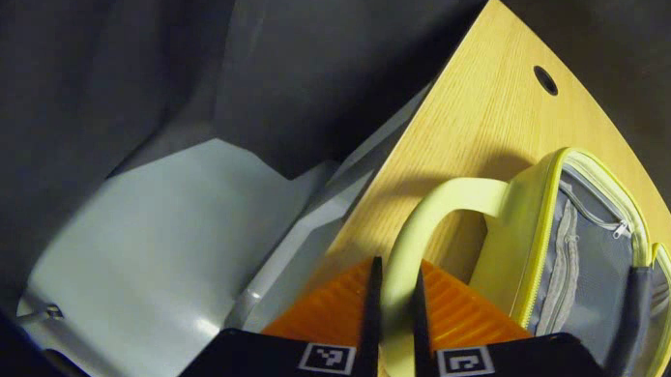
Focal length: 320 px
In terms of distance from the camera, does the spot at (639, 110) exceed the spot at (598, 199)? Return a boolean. True
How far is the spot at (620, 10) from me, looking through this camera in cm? 21.0
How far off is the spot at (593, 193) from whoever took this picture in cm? 18.7
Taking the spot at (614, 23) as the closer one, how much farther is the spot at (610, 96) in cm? 7.0
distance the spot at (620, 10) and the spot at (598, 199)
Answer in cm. 32.4
